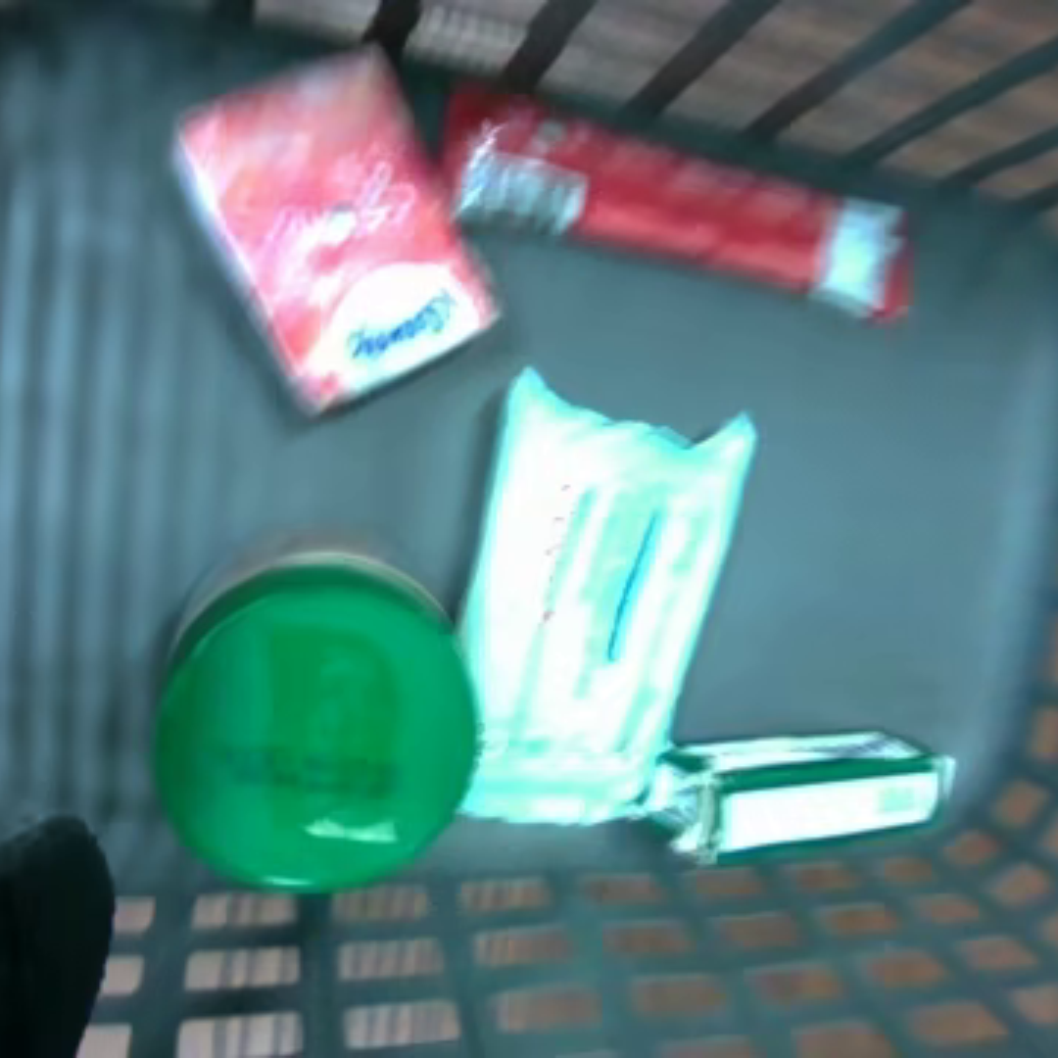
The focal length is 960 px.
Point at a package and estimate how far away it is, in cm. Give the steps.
Location: (612, 509)
Endpoints: (542, 820), (630, 424)
Span in pixels = √((630 − 542)² + (820 − 424)²) = 406 px
Physical span ≈ 12.1 cm
Depth = focal length × physical span ÷ span in pixels = 960 × 12.1 ÷ 406 = 28.6 cm
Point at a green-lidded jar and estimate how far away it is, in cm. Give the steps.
Location: (318, 706)
Endpoints: (162, 702), (478, 739)
Span in pixels = √((478 − 162)² + (739 − 702)²) = 318 px
Physical span ≈ 6.2 cm
Depth = focal length × physical span ÷ span in pixels = 960 × 6.2 ÷ 318 = 18.7 cm
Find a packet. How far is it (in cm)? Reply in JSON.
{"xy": [548, 174], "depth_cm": 26.3}
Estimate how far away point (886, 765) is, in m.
0.305
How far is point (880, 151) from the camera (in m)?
0.282
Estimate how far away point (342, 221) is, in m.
0.231
